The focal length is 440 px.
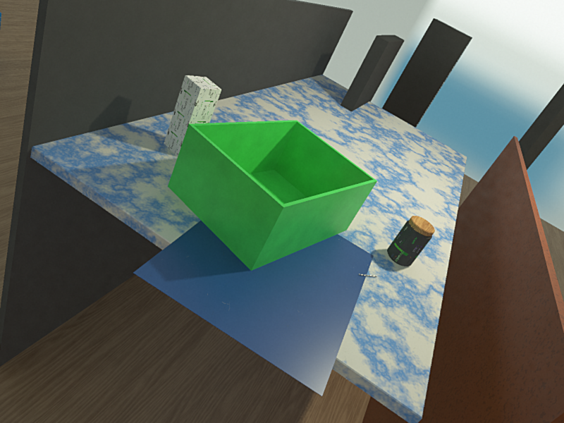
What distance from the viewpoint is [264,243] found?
2.925 feet

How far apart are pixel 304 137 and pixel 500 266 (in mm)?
702

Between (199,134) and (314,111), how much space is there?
44.57 inches

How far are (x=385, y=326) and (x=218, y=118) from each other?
0.889m

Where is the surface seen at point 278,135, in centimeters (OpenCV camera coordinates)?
(-1.1, -21.3, 123.8)

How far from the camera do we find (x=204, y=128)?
1000 mm

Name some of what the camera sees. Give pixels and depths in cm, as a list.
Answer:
- jar (410,241): 116.2 cm
- box (191,108): 111.3 cm

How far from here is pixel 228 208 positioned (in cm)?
93.8

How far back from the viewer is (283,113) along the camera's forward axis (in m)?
1.803

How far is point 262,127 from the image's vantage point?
45.73 inches

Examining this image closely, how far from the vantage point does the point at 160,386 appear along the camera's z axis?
1.509 metres

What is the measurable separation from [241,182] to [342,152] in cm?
89.7

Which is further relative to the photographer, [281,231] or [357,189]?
[357,189]

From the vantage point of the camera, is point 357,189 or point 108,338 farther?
point 108,338

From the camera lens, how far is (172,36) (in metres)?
1.171

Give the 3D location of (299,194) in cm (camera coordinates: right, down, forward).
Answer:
(5.2, -4.8, 128.5)

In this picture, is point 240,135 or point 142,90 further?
point 142,90

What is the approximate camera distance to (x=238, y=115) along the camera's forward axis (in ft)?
5.194
